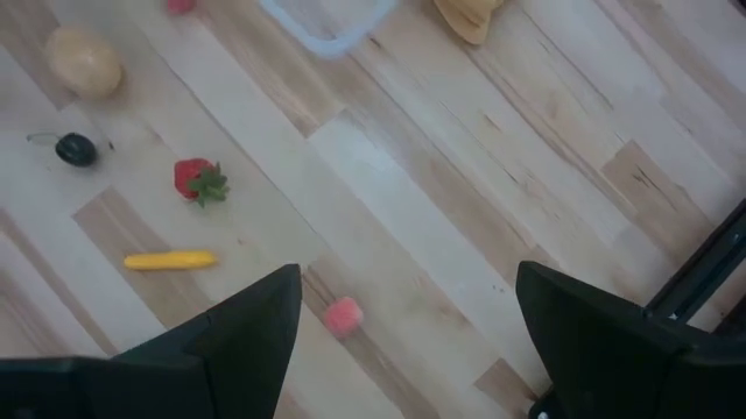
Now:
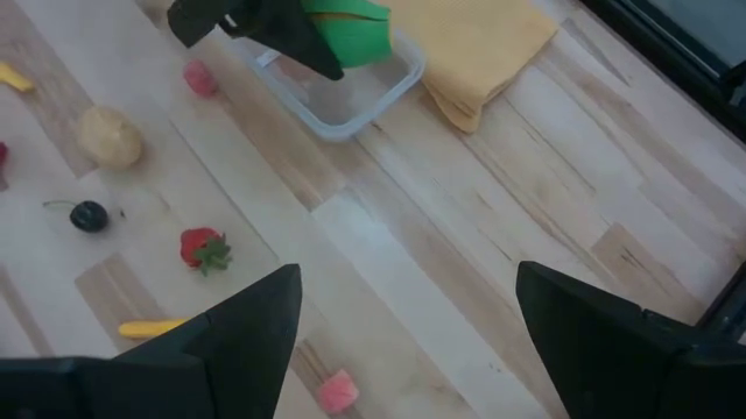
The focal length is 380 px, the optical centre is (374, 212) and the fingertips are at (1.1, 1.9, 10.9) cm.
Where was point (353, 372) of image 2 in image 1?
[358, 295]
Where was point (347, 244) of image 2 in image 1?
[348, 171]
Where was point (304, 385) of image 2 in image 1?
[311, 311]
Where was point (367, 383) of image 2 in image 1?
[372, 304]
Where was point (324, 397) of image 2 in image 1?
[331, 321]
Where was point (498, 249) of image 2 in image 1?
[505, 172]
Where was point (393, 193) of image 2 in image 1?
[394, 116]
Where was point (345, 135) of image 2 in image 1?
[339, 52]
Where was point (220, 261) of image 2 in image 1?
[217, 191]
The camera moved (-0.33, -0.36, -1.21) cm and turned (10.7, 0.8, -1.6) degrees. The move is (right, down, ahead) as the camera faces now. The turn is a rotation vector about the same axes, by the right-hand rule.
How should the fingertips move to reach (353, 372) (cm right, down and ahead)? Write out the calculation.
Same point in image 1: (358, 295)
Lens distortion: small
Without the rotation = (358, 295) rotated by (-10.7, -0.8, 1.6) degrees = (348, 373)
Shift in x = 348 - 353 = -5 px, too small to triangulate
Depth ≈ 29.5 cm
Right of the camera = (x - centre x) × depth / focal length = (353 - 374) × 29.5 / 380 = -1.6 cm
Down from the camera = (y - centre y) × depth / focal length = (372 - 212) × 29.5 / 380 = 12.4 cm
From the fingertips = (right, down, depth) - fingertips = (-1.6, 12.4, 29.5) - (1.1, 1.9, 10.9) = (-2.7, 10.5, 18.6) cm
Between the fingers? no
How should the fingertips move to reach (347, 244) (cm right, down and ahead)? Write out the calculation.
Same point in image 1: (348, 171)
Lens distortion: small
Without the rotation = (348, 171) rotated by (-10.7, -0.8, 1.6) degrees = (343, 241)
Shift in x = 343 - 347 = -4 px, too small to triangulate
Depth ≈ 32.5 cm
Right of the camera = (x - centre x) × depth / focal length = (347 - 374) × 32.5 / 380 = -2.3 cm
Down from the camera = (y - centre y) × depth / focal length = (244 - 212) × 32.5 / 380 = 2.7 cm
From the fingertips = (right, down, depth) - fingertips = (-2.3, 2.7, 32.5) - (1.1, 1.9, 10.9) = (-3.4, 0.8, 21.6) cm
Between the fingers? no
